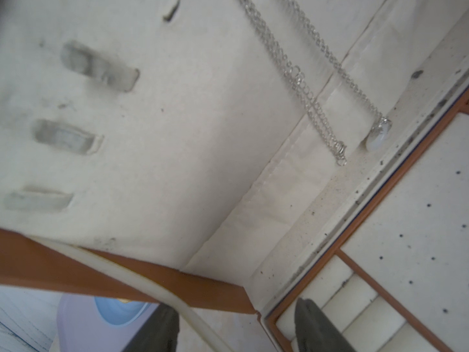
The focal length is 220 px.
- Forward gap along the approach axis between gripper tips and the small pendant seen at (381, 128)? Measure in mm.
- That'd be 53 millimetres.
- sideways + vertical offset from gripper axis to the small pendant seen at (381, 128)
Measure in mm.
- Move the gripper 82 millimetres to the right and 58 millimetres up.
